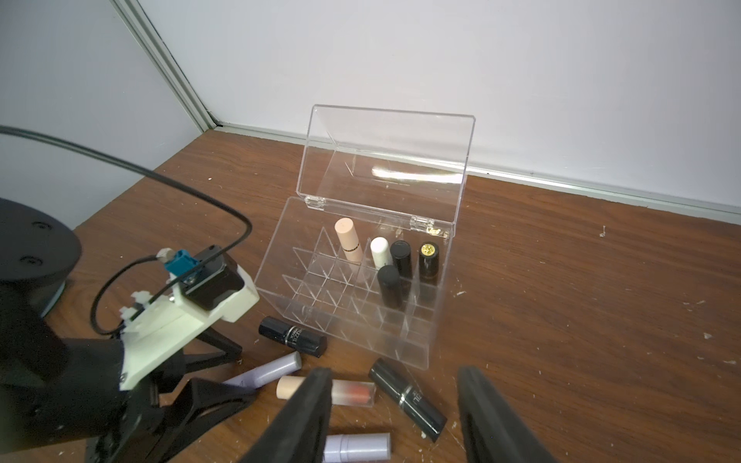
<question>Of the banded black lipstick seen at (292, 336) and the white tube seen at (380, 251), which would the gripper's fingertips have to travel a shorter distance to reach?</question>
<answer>white tube</answer>
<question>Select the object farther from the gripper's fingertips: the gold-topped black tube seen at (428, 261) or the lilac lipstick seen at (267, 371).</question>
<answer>lilac lipstick</answer>
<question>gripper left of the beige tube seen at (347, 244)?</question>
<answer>no</answer>
